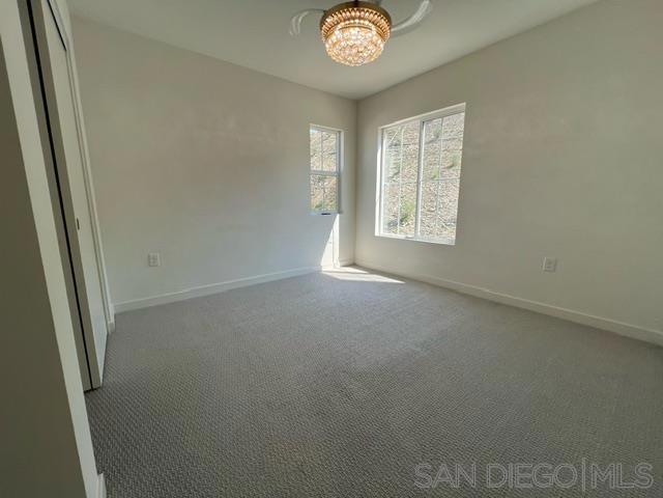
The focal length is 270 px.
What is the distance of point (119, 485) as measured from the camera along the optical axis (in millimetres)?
1021

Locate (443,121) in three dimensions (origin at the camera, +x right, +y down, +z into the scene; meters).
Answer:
(1.33, -1.50, 3.18)

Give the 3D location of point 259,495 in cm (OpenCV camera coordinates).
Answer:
(-27, 91, 100)

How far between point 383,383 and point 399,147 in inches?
123

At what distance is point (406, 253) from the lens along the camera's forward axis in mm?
3709

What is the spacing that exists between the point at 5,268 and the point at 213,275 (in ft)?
8.67

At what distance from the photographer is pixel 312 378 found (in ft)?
5.41

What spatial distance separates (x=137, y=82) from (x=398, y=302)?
3253 millimetres

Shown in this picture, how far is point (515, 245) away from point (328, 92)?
3.02 meters

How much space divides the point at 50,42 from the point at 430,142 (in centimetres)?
333

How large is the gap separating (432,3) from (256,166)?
7.32 feet

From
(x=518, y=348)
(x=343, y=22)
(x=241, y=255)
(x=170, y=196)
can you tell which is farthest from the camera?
(x=241, y=255)

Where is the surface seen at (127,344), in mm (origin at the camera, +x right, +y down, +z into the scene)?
(-1529, 720, 2021)

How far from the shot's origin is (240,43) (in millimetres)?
2518

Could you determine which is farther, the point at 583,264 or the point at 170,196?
the point at 170,196

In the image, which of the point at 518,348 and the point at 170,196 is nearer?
the point at 518,348

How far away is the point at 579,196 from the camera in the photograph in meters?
2.27

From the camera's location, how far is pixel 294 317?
246 centimetres

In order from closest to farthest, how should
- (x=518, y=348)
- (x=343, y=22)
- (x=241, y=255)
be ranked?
(x=343, y=22)
(x=518, y=348)
(x=241, y=255)

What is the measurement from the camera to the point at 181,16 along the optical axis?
215 centimetres

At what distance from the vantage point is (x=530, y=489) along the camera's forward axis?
1021mm

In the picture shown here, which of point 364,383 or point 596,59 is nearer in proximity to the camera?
point 364,383

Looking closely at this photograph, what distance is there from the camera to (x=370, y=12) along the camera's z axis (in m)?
1.54
